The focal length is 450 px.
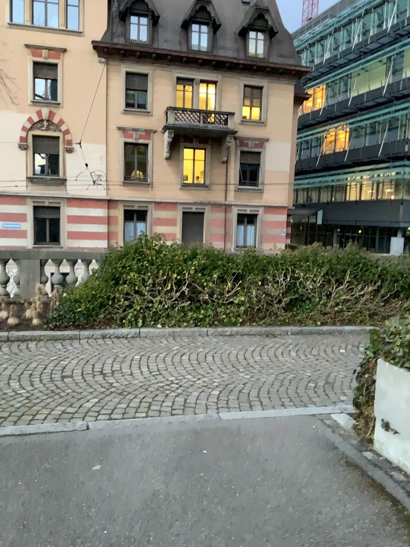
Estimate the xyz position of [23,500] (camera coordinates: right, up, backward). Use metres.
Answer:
(-1.00, -1.29, -2.50)

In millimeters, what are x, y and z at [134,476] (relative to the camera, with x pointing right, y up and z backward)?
(-432, -1295, -2801)

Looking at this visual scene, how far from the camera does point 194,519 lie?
2.32 m

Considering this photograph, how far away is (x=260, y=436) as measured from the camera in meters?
3.39

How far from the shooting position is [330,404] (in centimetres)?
440

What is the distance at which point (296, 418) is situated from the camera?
12.2 ft

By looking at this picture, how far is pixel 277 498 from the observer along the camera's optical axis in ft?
8.60

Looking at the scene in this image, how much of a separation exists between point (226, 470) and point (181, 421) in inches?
31.5

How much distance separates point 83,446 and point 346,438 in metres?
1.91

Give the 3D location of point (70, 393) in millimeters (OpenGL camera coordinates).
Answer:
(-1281, -1203, -4328)

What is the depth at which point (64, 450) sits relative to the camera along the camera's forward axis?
3.09m

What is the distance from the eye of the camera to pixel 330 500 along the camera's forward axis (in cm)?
266

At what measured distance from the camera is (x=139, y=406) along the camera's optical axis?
161 inches

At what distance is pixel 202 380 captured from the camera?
4684 millimetres
